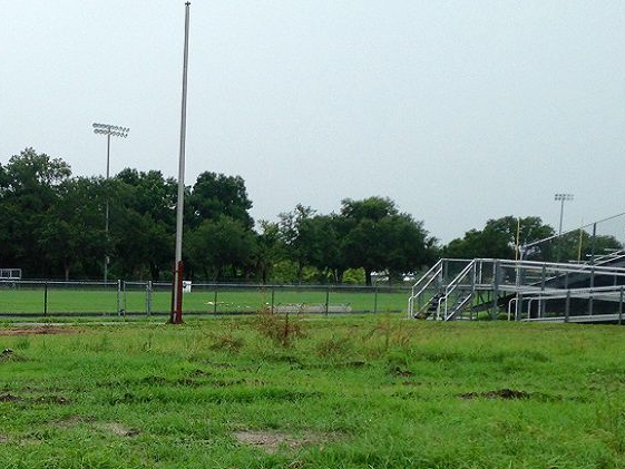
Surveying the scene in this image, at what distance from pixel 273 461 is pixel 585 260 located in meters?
28.3

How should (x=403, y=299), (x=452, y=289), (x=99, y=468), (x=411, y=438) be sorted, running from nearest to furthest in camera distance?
(x=99, y=468), (x=411, y=438), (x=452, y=289), (x=403, y=299)

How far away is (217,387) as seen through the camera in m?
9.82

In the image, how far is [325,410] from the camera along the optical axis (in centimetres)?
847

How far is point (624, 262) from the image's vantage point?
30628 millimetres

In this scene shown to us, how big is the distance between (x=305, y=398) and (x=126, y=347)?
5.98m

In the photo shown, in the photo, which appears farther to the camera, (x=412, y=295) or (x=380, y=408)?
(x=412, y=295)

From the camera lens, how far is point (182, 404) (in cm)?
875

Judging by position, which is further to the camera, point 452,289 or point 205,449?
point 452,289

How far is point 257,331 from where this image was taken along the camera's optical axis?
1522 cm

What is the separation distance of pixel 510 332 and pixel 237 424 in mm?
13070

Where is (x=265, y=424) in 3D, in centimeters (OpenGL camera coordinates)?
(-43, -174, -777)

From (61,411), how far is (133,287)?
53916mm

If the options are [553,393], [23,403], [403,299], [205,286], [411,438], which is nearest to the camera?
[411,438]

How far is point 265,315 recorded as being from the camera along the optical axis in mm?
15097

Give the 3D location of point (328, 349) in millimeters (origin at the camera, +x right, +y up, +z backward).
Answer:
(241, -1853, -13795)

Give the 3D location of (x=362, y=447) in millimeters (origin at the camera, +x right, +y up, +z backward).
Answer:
(374, -1613, -6508)

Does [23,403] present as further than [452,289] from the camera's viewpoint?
No

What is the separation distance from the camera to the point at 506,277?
2986 centimetres

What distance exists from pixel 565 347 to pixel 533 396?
223 inches

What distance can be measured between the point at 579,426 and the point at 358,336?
363 inches

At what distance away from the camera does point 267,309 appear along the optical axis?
15390 mm

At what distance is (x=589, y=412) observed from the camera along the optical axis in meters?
8.64
